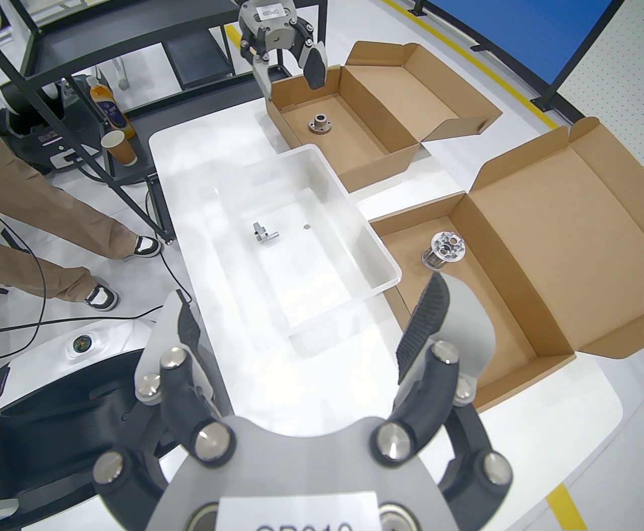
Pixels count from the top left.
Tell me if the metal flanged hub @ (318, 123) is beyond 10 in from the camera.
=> Yes
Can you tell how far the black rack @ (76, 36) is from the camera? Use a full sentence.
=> The black rack @ (76, 36) has a depth from the camera of 0.512 m.
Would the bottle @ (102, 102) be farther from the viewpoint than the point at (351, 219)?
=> Yes
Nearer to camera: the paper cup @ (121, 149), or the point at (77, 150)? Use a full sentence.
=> Looking at the paper cup @ (121, 149) and the point at (77, 150), what sits nearer the lens is the point at (77, 150).
